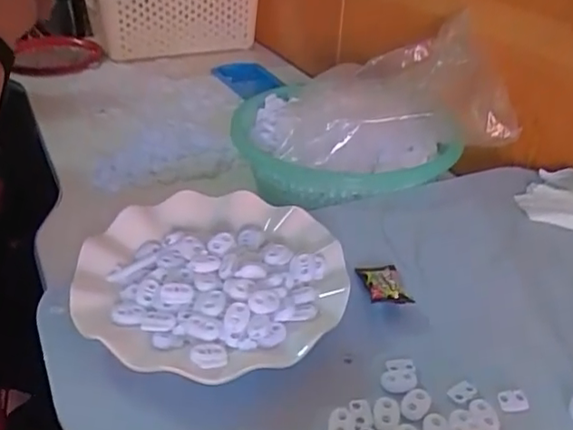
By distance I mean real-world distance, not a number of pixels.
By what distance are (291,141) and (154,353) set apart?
12.04 inches

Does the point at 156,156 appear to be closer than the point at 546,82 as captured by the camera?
No

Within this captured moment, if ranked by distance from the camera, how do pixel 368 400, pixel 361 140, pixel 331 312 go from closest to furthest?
pixel 368 400
pixel 331 312
pixel 361 140

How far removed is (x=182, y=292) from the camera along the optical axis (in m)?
0.394

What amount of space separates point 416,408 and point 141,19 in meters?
1.039

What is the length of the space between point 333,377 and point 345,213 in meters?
0.211

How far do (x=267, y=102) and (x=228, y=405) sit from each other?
0.414 meters

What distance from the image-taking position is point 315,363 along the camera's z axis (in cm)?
36.2

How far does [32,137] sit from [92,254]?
49.1cm

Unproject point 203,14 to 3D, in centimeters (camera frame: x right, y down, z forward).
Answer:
(-15.2, -36.8, 108.6)

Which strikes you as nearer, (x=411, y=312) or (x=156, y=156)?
(x=411, y=312)

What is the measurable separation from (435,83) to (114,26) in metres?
0.709

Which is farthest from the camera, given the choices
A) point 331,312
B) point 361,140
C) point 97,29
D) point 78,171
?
point 97,29

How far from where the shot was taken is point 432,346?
1.283ft

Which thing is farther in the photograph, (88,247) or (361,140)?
(361,140)

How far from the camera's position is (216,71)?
1.057 meters

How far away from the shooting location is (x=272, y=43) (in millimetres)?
1189

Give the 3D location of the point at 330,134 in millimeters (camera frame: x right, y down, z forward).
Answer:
(41, -75, 553)

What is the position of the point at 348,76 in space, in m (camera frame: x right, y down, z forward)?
(0.072, -0.159, 0.684)

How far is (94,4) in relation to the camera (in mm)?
1103

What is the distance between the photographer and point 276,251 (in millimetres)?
433

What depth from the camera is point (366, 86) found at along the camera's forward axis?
69.1 centimetres

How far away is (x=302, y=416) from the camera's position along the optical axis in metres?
0.338
